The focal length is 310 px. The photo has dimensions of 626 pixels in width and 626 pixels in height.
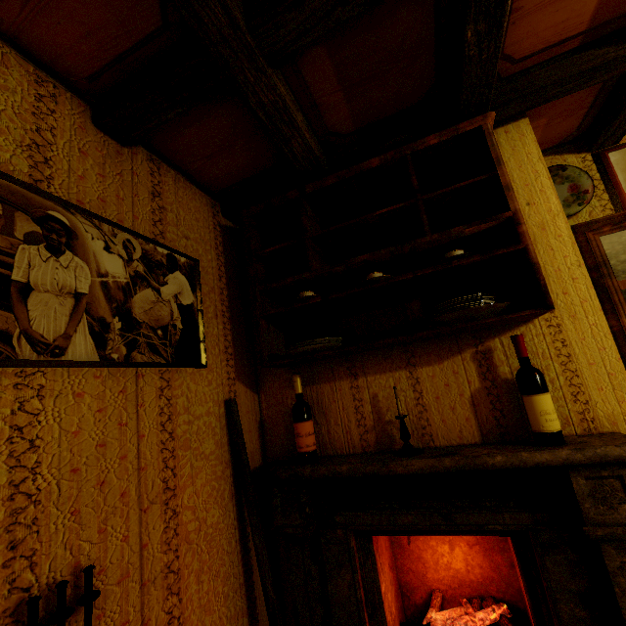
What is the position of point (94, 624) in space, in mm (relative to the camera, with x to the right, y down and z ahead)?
(-641, 914, 918)

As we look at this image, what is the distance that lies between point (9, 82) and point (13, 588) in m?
1.50

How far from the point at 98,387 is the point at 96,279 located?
0.40m

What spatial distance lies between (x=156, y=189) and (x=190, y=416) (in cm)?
113

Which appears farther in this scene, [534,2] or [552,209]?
[552,209]

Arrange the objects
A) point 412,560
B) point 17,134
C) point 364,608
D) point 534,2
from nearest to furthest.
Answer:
point 17,134 < point 534,2 < point 364,608 < point 412,560

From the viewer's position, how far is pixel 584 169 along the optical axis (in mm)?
2029

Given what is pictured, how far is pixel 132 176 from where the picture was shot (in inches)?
57.0

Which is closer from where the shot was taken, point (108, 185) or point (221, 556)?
point (108, 185)

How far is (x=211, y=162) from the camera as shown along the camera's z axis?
1.77 metres

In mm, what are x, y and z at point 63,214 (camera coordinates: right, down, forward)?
(-882, -347, 1104)

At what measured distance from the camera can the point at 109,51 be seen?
116 centimetres

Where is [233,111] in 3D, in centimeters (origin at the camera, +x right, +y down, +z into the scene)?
(-38, -95, 148)

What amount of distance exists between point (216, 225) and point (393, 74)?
1.26 metres

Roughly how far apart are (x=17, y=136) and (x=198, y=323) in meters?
0.94

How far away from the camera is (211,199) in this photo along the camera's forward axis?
2.02 meters

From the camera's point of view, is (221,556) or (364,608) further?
(364,608)

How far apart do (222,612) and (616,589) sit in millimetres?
1552

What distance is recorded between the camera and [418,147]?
5.09 feet

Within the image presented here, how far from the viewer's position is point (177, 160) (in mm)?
1719

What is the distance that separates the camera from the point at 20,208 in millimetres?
984

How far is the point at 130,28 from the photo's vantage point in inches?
43.4

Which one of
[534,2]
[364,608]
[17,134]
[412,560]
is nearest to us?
[17,134]
